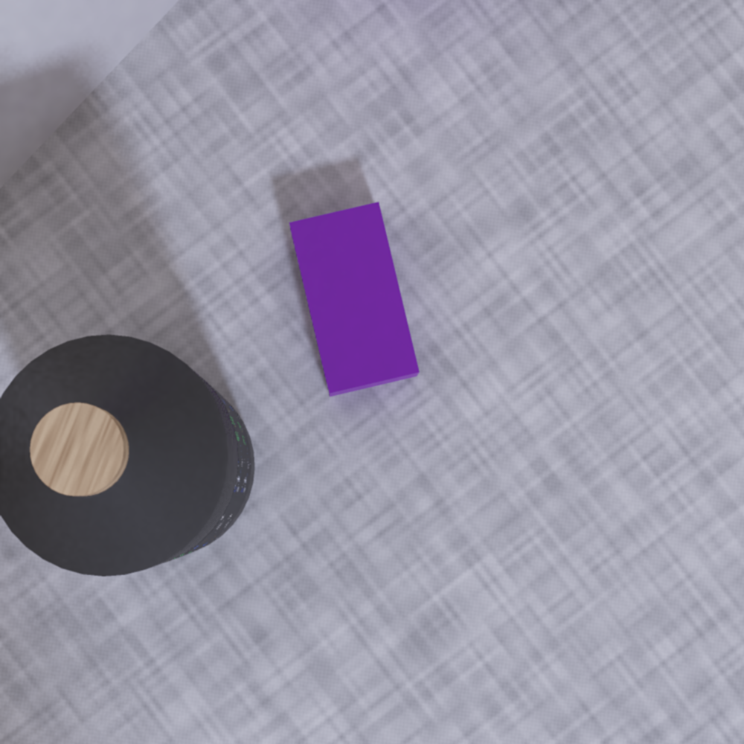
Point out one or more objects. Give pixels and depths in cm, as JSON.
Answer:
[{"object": "bottle", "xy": [119, 457], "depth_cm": 60.7}]

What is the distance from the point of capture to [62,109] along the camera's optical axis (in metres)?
0.91

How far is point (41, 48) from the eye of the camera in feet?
2.66

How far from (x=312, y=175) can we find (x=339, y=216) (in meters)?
0.04

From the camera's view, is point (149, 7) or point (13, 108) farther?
point (149, 7)

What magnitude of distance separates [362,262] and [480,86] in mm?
113

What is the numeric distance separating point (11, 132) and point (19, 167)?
5.8 cm

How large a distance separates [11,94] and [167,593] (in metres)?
0.25

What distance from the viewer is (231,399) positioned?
36.23 inches

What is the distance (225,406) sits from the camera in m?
0.77

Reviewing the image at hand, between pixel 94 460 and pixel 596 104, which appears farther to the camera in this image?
pixel 596 104

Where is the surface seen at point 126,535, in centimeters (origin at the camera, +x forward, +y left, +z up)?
(65.8, 8.6, -5.7)

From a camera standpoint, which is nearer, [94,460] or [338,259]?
[94,460]

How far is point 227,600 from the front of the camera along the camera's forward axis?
35.97 inches

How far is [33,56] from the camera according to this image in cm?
80.9

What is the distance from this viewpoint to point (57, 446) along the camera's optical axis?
607mm

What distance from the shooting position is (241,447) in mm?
794

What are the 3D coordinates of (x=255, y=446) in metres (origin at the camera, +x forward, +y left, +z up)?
(0.919, 0.057, -0.036)
